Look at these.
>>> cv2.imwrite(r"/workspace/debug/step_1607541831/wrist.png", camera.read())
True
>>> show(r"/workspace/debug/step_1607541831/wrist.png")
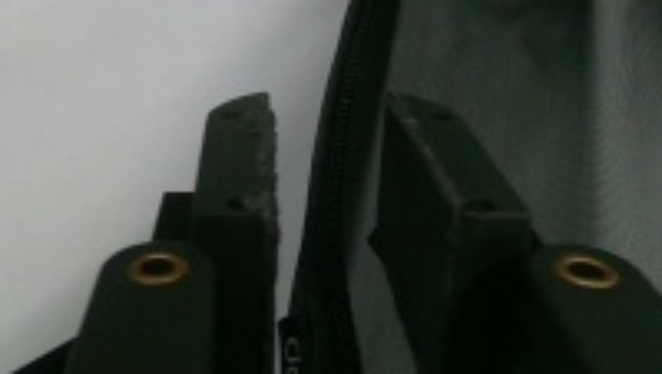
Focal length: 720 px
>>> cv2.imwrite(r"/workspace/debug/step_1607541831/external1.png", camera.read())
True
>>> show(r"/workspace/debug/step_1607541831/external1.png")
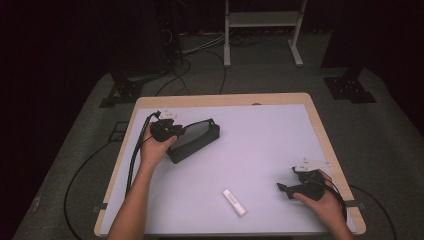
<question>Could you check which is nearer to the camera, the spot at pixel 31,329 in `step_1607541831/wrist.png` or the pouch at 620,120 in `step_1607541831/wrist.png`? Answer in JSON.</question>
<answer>{"value": "spot at pixel 31,329 in `step_1607541831/wrist.png`"}</answer>
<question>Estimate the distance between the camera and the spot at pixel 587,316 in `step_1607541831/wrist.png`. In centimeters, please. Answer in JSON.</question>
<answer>{"value_cm": 6.8}</answer>
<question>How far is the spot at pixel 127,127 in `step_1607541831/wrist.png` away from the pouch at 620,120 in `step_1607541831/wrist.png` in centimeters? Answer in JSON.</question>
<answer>{"value_cm": 13.4}</answer>
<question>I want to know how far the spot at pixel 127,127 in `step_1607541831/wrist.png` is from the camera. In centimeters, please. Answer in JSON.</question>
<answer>{"value_cm": 19.3}</answer>
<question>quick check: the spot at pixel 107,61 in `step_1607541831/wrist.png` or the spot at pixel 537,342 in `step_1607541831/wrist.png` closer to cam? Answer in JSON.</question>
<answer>{"value": "spot at pixel 537,342 in `step_1607541831/wrist.png`"}</answer>
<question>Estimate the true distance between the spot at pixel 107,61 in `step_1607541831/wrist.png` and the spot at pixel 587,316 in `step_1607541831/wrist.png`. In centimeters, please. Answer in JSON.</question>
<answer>{"value_cm": 16.8}</answer>
